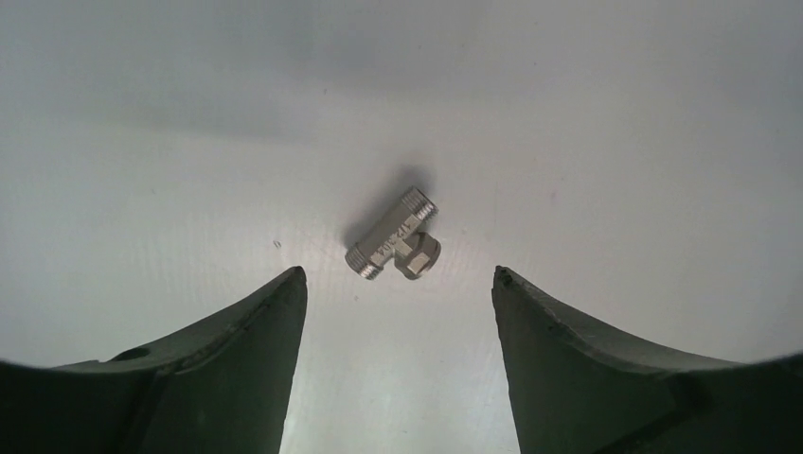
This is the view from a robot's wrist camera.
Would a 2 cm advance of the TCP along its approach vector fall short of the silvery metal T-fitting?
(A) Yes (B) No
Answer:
(A) Yes
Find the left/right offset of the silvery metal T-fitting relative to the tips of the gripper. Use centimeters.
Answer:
Left 0.3 cm
